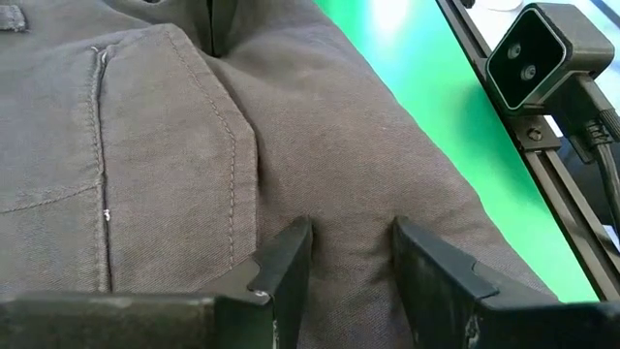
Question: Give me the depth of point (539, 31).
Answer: 0.169 m.

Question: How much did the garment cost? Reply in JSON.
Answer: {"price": null, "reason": "The photo doesn't show what the garment cost."}

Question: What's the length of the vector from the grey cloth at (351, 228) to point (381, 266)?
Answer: 0.016 m.

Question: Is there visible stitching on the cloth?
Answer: Yes, lines of stitching can be seen on it.

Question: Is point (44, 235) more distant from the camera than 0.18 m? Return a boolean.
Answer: False

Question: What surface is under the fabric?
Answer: It lies on a smooth, bright green surface.

